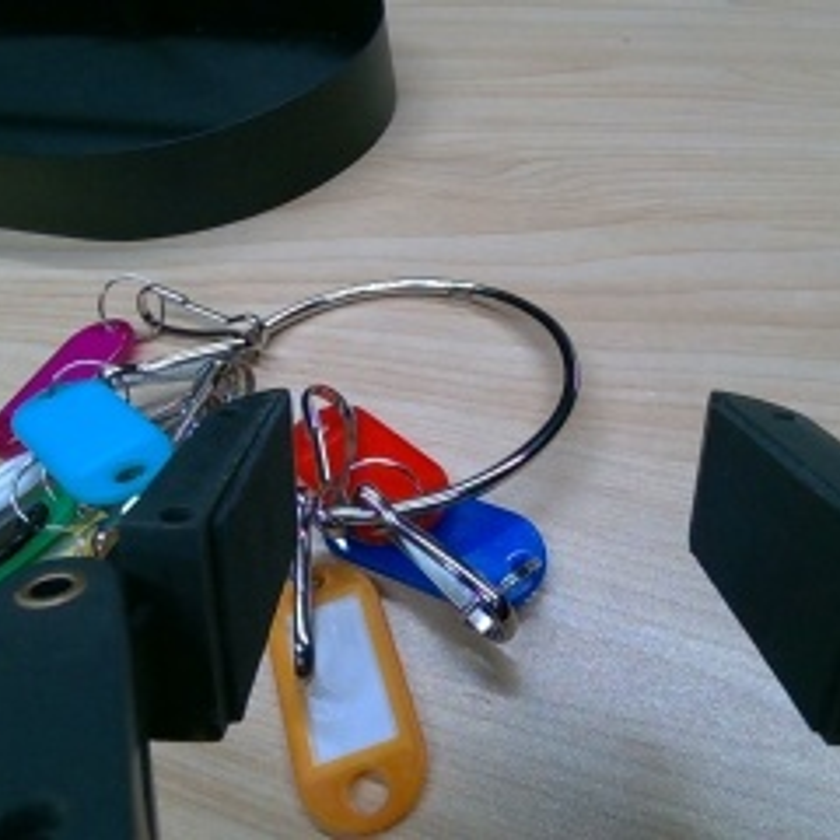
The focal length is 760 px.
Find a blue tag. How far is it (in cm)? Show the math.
Location: (103, 446)
Endpoints: (56, 478), (121, 400)
Span in the image = √((121 − 56)² + (478 − 400)²) = 102 px
Physical span ≈ 2.2 cm
Distance = focal length × physical span / span in the image = 760 × 2.2 / 102 = 16.4 cm
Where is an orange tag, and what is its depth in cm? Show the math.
Location: (358, 757)
Endpoints: (280, 715), (405, 684)
Span in the image = √((405 − 280)² + (715 − 684)²) = 129 px
Physical span ≈ 2.2 cm
Distance = focal length × physical span / span in the image = 760 × 2.2 / 129 = 13.0 cm
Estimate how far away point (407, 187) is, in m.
0.241
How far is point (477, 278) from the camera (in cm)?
20.6
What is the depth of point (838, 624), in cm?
7.2
